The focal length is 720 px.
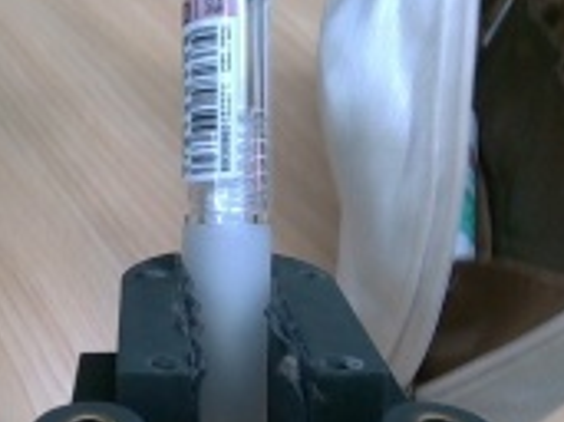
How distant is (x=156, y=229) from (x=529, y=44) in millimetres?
142

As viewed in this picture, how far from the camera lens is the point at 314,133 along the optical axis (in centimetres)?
29.8

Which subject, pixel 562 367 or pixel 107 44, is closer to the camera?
pixel 562 367

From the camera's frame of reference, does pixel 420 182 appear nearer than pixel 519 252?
Yes

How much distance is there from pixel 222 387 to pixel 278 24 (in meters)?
0.315

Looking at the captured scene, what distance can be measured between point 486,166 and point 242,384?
20.2 cm

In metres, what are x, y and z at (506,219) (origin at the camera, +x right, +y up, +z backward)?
(0.068, -0.003, -0.237)

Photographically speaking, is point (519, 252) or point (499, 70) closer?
point (519, 252)

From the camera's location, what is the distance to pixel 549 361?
6.11 inches

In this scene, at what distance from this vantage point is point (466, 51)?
0.135 metres

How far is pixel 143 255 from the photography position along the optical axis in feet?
0.724

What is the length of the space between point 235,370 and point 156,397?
1.2cm

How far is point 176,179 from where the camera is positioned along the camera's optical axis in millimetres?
256

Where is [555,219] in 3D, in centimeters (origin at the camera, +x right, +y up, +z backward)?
(7.3, -0.3, -20.9)

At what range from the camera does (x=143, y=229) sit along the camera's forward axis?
0.757 ft

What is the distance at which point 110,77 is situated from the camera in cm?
30.1

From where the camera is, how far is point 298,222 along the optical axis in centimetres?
25.1

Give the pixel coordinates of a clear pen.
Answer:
[225, 126]
